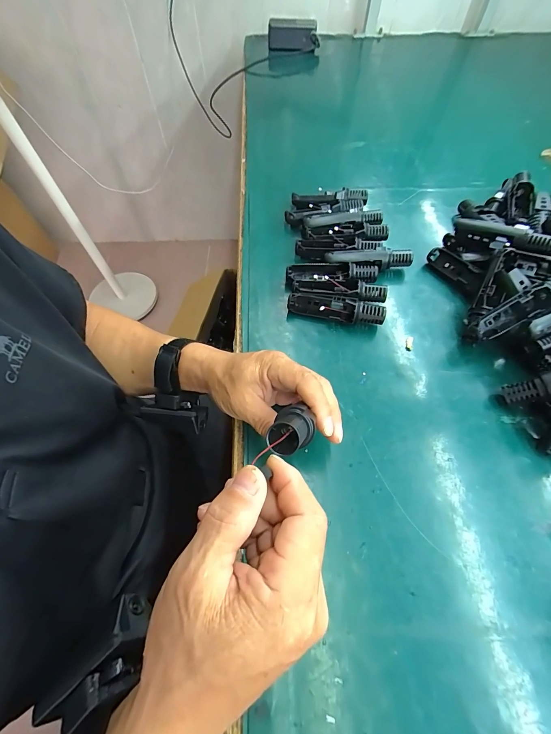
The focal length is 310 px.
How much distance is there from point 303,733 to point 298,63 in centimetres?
125.1

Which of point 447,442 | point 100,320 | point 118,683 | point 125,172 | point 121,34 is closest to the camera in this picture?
point 118,683

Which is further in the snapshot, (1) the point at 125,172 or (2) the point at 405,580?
(1) the point at 125,172

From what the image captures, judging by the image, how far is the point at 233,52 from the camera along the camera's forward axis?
916 mm

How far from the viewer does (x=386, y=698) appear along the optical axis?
23.4 cm

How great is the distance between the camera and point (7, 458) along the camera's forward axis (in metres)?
0.197

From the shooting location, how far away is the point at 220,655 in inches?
5.09

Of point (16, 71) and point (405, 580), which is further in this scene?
point (16, 71)

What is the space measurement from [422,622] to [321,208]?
0.512 meters

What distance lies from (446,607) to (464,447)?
5.74 inches

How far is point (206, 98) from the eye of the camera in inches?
40.90

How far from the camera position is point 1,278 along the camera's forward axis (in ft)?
0.732

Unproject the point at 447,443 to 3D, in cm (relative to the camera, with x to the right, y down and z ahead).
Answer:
(18.2, 8.1, 32.9)

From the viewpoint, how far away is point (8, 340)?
0.205 meters

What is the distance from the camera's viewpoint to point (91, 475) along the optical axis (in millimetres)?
266

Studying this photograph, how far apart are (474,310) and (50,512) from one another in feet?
1.545

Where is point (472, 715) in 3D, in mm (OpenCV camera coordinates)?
(145, 256, 228)

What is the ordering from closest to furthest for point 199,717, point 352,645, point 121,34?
point 199,717, point 352,645, point 121,34

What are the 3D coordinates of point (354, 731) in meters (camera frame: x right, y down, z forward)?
(0.058, 0.266, 0.227)

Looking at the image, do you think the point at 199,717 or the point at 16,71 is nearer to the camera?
the point at 199,717

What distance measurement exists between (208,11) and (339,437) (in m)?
1.281

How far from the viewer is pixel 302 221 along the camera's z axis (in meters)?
0.488

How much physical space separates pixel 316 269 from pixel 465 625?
1.321 feet
